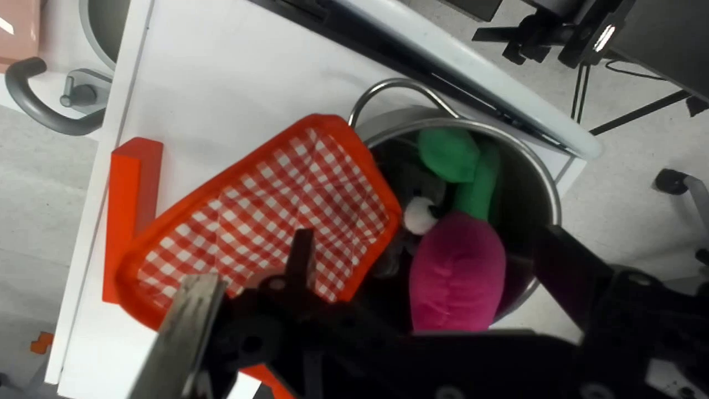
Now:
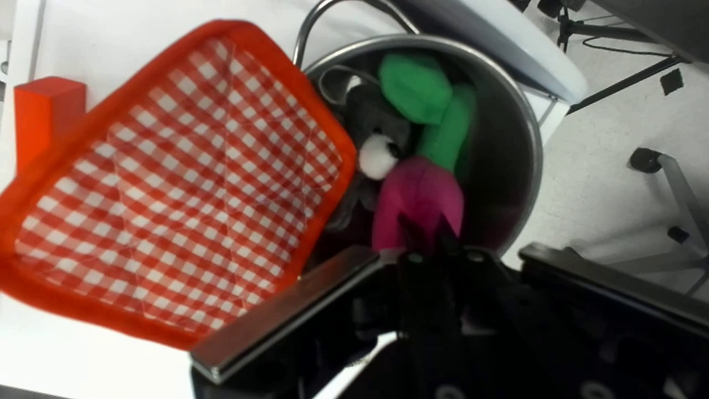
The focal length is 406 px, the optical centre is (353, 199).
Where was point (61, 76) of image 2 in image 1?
[143, 137]
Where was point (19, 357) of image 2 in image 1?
[89, 372]
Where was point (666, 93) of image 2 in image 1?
[692, 114]
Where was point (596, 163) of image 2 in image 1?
[619, 183]
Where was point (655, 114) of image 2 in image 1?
[681, 136]
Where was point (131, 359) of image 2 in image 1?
hidden
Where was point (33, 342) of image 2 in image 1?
[102, 359]
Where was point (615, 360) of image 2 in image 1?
on the gripper
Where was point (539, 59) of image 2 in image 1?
[556, 129]
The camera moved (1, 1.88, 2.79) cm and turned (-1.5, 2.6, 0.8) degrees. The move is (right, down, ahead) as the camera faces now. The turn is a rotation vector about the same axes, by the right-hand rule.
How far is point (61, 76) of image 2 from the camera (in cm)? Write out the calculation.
Same point in image 1: (143, 137)
Lens distortion: small
With the camera's turn undone = (143, 137) rotated by (1.5, -2.6, -0.8) degrees = (117, 128)
Disparity in x = 117 − 61 = 56 px
Pixels from centre = 117 − 353 = -236 px
Depth = (focal length × move right − pixels from centre × move ahead) ÷ disparity = (406 × 1 − (-236) × 2.79) ÷ 56 = (406 − (-658.44)) ÷ 56 = 1064.44 ÷ 56 = 19.0 cm
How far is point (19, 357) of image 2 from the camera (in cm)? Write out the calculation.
Same point in image 1: (89, 372)
Lens distortion: small
With the camera's turn undone = (89, 372) rotated by (1.5, -2.6, -0.8) degrees = (68, 369)
Disparity in x = 68 − 19 = 49 px
Pixels from centre = 68 − 353 = -285 px
Depth = (focal length × move right − pixels from centre × move ahead) ÷ disparity = (406 × 1 − (-285) × 2.79) ÷ 49 = (406 − (-795.15)) ÷ 49 = 1201.15 ÷ 49 = 24.5 cm
